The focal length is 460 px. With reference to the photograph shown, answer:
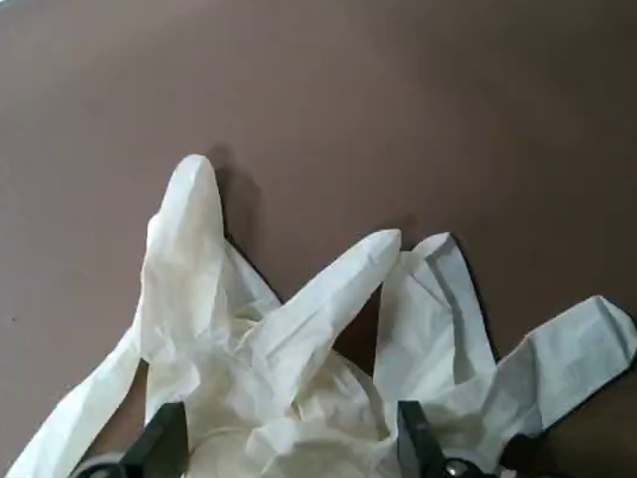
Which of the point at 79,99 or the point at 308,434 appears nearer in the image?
the point at 308,434

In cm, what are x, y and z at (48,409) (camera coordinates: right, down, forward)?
(-9.7, 6.1, 16.2)

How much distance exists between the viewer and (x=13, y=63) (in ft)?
0.696

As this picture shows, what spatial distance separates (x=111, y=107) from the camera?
0.667ft

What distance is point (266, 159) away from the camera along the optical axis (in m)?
0.193

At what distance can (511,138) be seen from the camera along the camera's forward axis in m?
0.195

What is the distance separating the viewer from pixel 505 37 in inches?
8.38

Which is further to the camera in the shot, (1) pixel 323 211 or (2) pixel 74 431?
(1) pixel 323 211

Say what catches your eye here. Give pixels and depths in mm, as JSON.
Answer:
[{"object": "gloves", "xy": [295, 382], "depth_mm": 143}, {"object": "brown bench", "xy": [473, 96], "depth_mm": 202}]

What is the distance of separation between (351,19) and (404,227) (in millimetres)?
106

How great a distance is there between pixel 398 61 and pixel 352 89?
0.026 m

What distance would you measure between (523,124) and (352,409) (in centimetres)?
13.9

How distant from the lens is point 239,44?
213mm

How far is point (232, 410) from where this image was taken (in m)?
0.144

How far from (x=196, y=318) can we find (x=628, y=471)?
156 mm

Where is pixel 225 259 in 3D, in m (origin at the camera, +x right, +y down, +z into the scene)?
(-0.034, 0.008, 0.168)

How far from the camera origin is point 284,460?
130mm

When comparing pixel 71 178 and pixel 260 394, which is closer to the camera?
pixel 260 394
